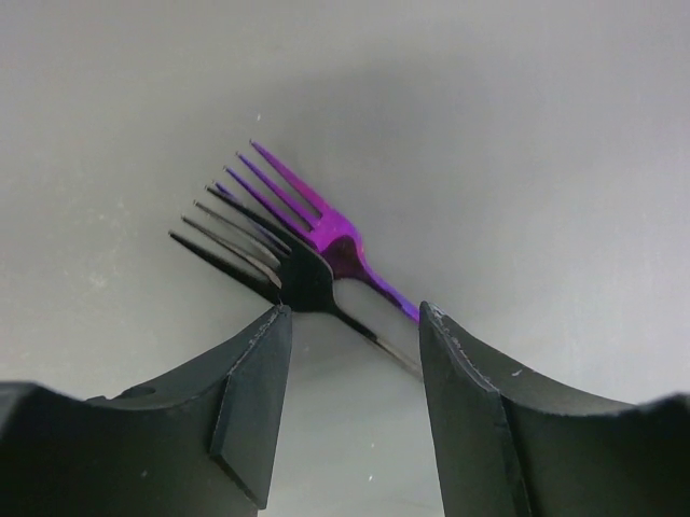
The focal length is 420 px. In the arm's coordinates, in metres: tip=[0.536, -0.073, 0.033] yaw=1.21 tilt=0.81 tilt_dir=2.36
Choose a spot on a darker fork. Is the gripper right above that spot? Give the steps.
Darker fork: at (295, 279)
Going straight down, the gripper lands at: (342, 306)
Gap right in the image ≈ -0.017 m
Gap up in the image ≈ 0.012 m
Image right, in the arm's axes = (cos(yaw), sin(yaw)) = (cos(1.21), sin(1.21)) = (0.353, 0.936)
Image up, in the arm's axes = (-sin(yaw), cos(yaw)) = (-0.936, 0.353)
Move = gap right * image right + gap up * image up = -0.017 * (0.353, 0.936) + 0.012 * (-0.936, 0.353) = (-0.017, -0.012) m
New position = tip + move = (0.536, -0.073) + (-0.017, -0.012) = (0.519, -0.085) m
Length of the move = sqrt((-0.017)^2 + (-0.012)^2) = 0.021 m
Lined up (within 0.02 m)? 0.021 >= 0.02, so no
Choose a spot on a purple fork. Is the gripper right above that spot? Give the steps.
Purple fork: at (329, 234)
Going straight down, the gripper lands at: (342, 306)
Gap right in the image ≈ -0.005 m
Gap up in the image ≈ 0.027 m
Image right, in the arm's axes = (cos(yaw), sin(yaw)) = (cos(1.21), sin(1.21)) = (0.353, 0.936)
Image up, in the arm's axes = (-sin(yaw), cos(yaw)) = (-0.936, 0.353)
Move = gap right * image right + gap up * image up = -0.005 * (0.353, 0.936) + 0.027 * (-0.936, 0.353) = (-0.027, 0.005) m
New position = tip + move = (0.536, -0.073) + (-0.027, 0.005) = (0.509, -0.068) m
Length of the move = sqrt((-0.027)^2 + 0.005^2) = 0.027 m
Lined up (within 0.02 m)? 0.027 >= 0.02, so no
